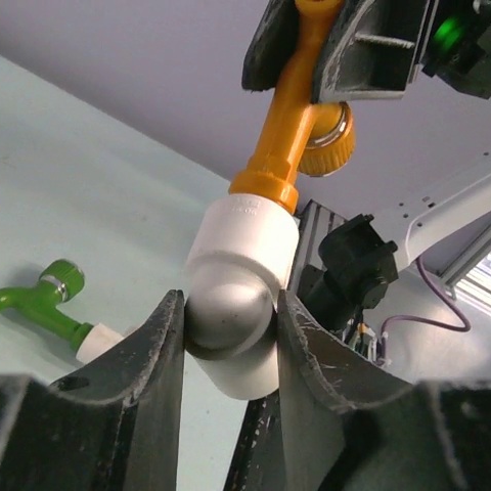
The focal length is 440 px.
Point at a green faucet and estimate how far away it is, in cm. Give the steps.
Location: (35, 301)
Endpoints: (33, 322), (62, 259)
Size in pixels = sqrt((62 - 33)^2 + (322 - 259)^2) = 69 px
Real size ≈ 6.6 cm
Depth = focal length * real size / size in pixels = 440 * 6.6 / 69 = 42.1 cm
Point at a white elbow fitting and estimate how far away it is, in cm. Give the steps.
Location: (242, 251)
Endpoints: (222, 391), (250, 194)
Size in pixels = sqrt((250 - 222)^2 + (391 - 194)^2) = 199 px
Real size ≈ 6.9 cm
Depth = focal length * real size / size in pixels = 440 * 6.9 / 199 = 15.3 cm
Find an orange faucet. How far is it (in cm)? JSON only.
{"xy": [303, 122], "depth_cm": 17.2}
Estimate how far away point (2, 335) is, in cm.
38.6
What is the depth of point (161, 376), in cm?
9.1
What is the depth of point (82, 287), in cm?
44.0
